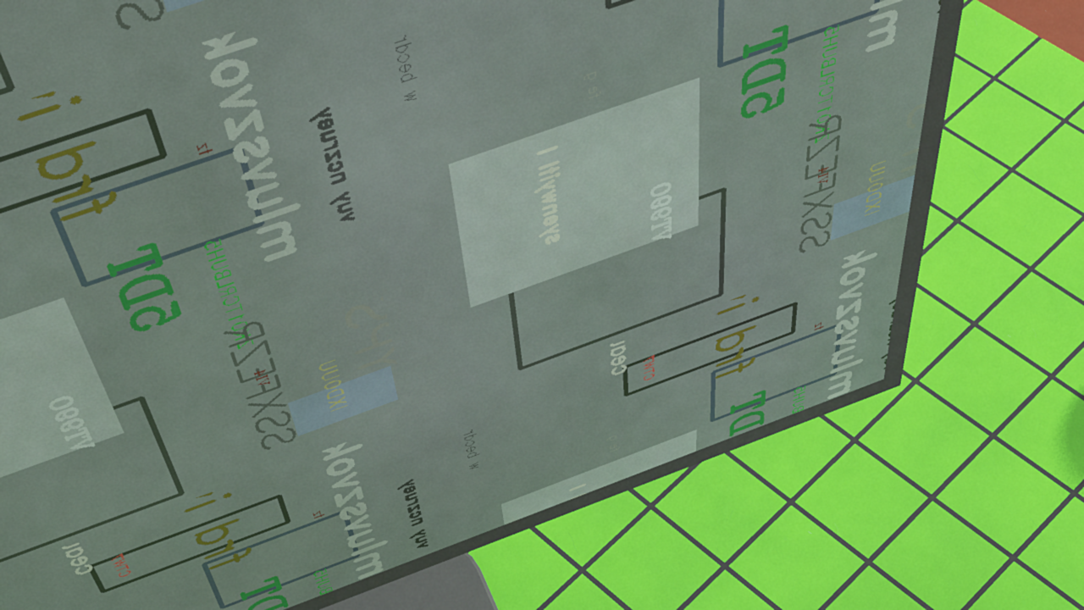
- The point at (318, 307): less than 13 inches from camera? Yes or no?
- No
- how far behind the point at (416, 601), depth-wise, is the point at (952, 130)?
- 6.4 inches
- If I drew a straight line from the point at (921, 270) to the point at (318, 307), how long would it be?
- 18.8 inches
